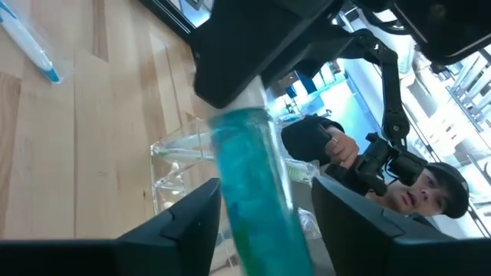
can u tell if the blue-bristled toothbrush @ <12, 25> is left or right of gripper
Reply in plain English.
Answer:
To center on the blue-bristled toothbrush @ <12, 25>, the arm must translate left.
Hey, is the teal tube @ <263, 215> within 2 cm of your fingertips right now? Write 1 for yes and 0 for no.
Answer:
0
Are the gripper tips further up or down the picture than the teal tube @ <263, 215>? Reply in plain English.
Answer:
In the picture, the gripper tips appear further up.
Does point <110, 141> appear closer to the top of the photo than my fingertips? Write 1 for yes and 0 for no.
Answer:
1.
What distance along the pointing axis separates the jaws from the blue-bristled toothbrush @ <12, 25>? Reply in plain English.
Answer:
The approach-axis offset between the TCP and the blue-bristled toothbrush @ <12, 25> is 148 mm.
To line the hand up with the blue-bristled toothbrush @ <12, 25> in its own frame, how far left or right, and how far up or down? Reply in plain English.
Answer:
To line the gripper up with the blue-bristled toothbrush @ <12, 25> in its own frame, it should move 223 mm left and 77 mm up.
